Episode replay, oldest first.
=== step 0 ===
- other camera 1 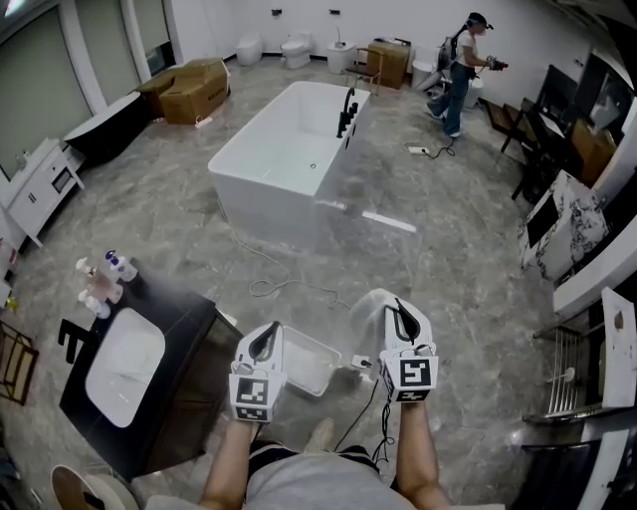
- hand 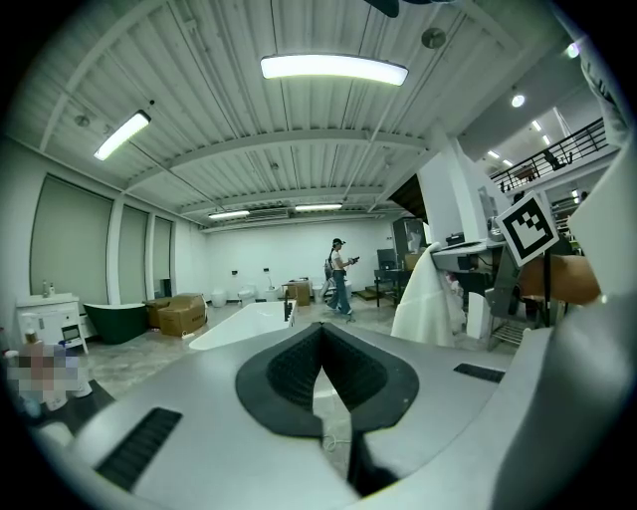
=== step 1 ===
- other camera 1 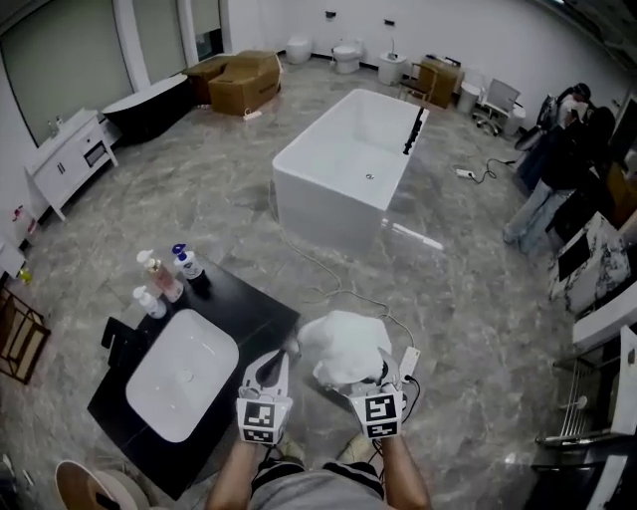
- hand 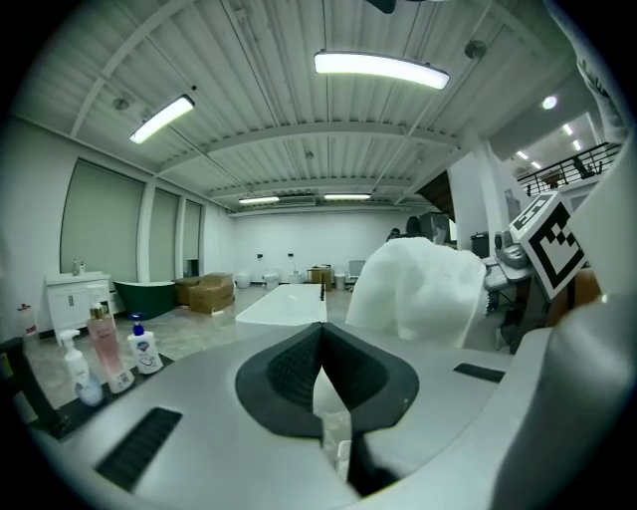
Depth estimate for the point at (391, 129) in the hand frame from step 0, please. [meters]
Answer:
1.76
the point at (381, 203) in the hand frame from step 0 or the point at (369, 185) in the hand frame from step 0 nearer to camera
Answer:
point at (369, 185) in the hand frame from step 0
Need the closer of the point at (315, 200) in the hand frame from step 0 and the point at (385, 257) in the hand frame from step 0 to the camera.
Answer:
point at (315, 200) in the hand frame from step 0
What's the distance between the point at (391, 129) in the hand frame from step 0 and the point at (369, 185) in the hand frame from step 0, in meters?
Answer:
1.86
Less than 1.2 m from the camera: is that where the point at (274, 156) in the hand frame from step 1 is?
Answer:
Nope
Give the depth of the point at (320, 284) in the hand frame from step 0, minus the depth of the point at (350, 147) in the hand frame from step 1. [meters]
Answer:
2.49
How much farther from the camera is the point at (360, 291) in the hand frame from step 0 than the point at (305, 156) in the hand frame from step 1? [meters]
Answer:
2.27
